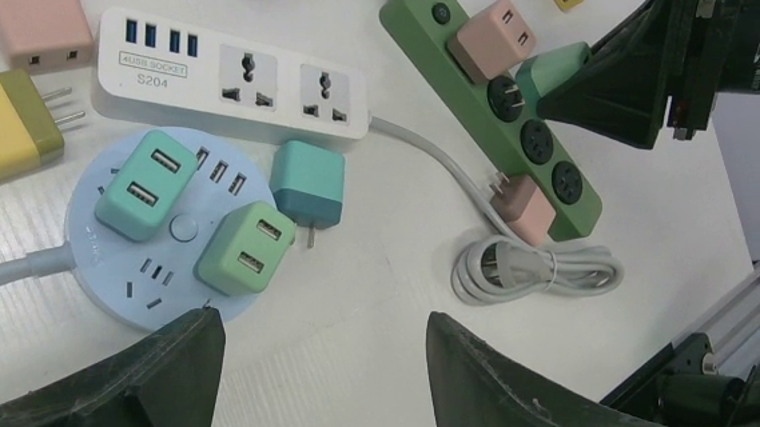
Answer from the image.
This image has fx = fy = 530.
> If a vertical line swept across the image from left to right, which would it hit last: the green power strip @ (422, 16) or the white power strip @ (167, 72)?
the green power strip
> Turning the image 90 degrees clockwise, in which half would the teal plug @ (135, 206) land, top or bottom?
top
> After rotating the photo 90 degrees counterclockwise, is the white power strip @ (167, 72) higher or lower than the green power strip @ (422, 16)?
lower
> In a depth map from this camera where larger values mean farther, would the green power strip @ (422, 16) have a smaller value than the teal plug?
no
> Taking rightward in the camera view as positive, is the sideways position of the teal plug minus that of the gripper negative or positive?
negative
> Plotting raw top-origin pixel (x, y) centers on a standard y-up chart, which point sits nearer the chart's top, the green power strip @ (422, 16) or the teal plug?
the teal plug
